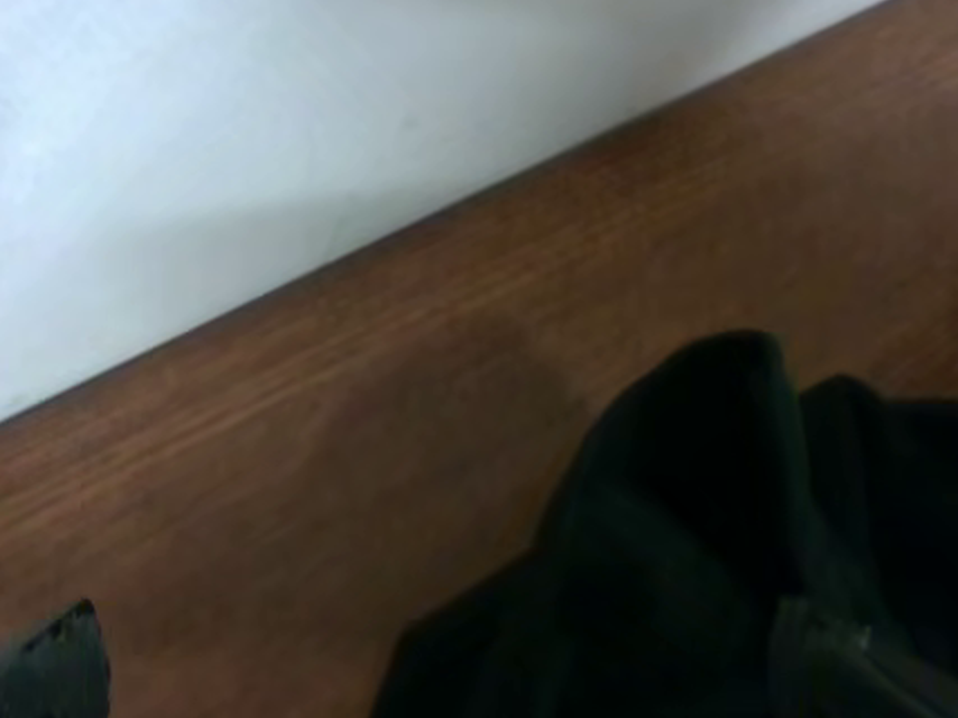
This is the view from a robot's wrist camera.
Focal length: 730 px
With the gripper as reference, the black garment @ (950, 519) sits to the right.
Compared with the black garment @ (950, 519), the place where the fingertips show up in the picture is lower.
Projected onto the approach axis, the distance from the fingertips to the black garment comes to 5 cm.
